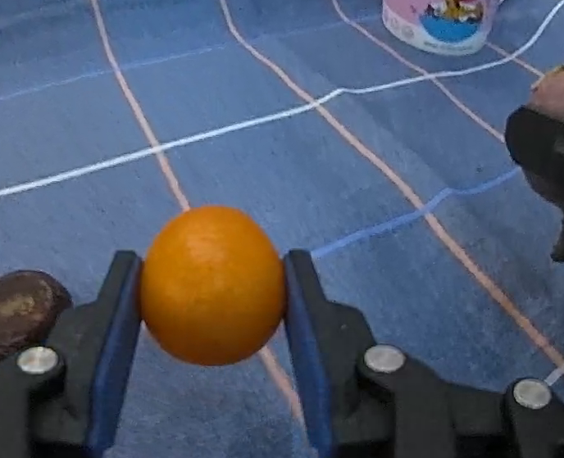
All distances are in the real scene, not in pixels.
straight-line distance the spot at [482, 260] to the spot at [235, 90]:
0.164 m
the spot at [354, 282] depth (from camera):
0.185 m
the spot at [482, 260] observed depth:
0.192 m
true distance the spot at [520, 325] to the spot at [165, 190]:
0.158 m
